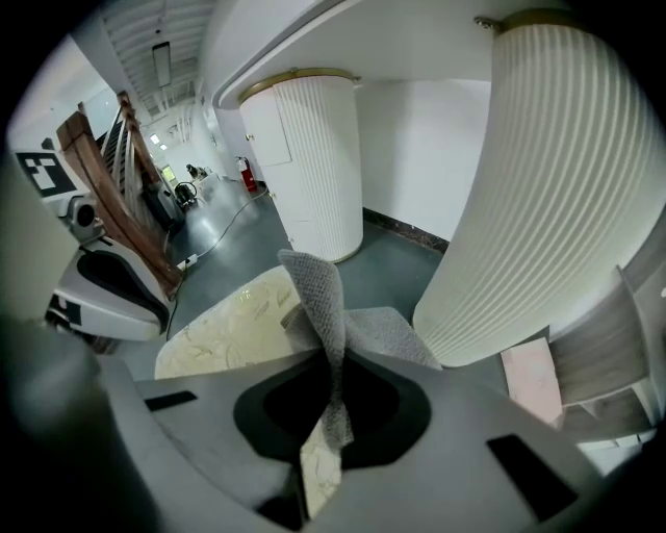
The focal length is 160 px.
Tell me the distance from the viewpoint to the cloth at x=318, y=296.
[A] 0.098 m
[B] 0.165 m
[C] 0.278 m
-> A
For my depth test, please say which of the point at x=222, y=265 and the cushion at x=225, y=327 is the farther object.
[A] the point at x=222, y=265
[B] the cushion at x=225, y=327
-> A
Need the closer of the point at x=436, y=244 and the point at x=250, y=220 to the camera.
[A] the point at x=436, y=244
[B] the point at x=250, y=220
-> A
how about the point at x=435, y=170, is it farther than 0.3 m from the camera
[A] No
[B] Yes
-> B
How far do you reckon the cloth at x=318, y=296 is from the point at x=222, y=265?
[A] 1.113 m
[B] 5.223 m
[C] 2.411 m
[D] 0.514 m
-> A
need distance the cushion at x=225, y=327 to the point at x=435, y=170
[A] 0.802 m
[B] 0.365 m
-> A
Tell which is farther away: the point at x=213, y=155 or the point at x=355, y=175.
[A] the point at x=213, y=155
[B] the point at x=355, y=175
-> A
